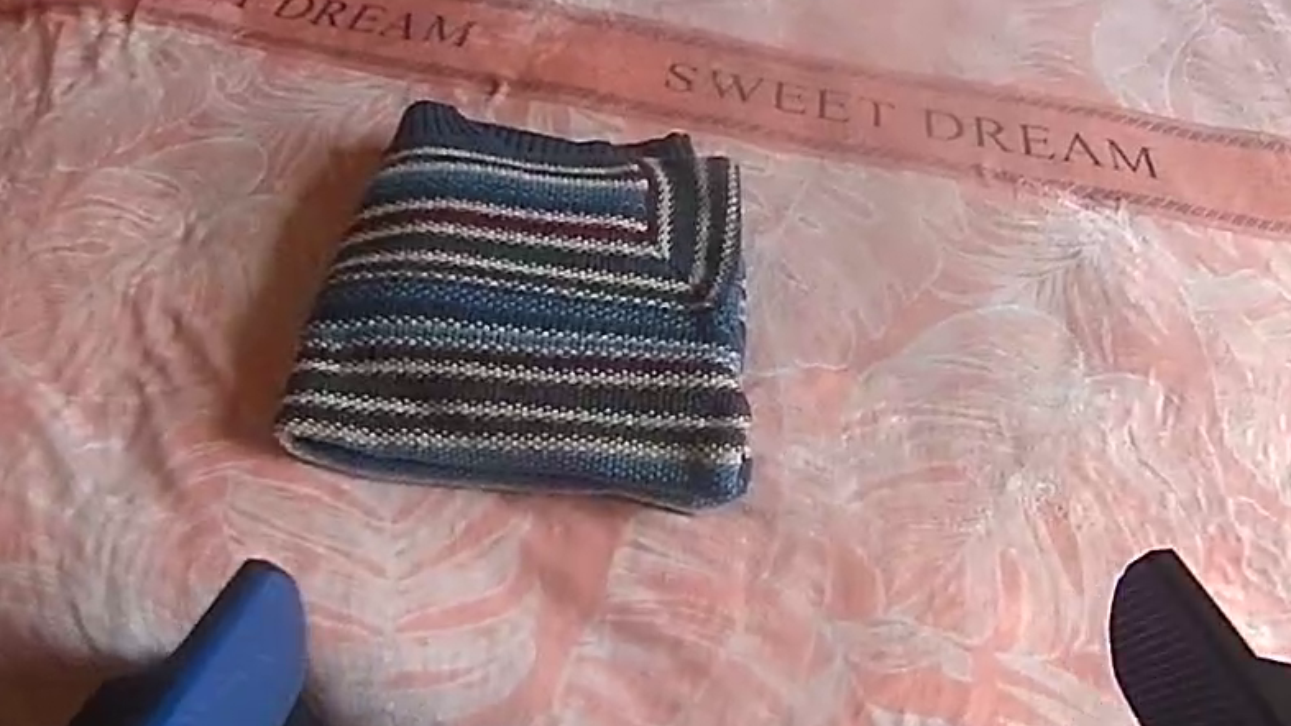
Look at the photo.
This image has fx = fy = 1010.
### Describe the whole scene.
A folded, striped knitted item lies on pink fabric with a pale feather or leaf pattern. A band printed with the words "SWEET DREAM" runs across the top of the fabric. Two gripper fingers are visible at the lower left and lower right.

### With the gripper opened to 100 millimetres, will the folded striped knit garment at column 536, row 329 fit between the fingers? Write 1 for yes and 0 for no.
0

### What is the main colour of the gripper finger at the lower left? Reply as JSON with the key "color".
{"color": "blue"}

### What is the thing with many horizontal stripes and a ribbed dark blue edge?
It is a folded knitted garment, probably a sweater.

